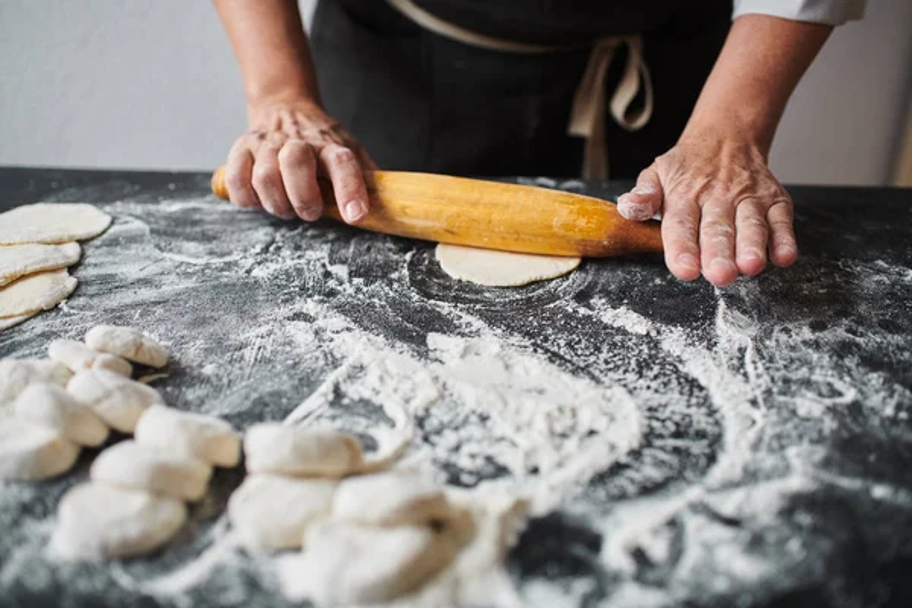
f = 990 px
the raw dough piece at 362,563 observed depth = 42cm.
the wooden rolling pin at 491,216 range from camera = 63cm.
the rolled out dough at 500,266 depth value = 63cm.
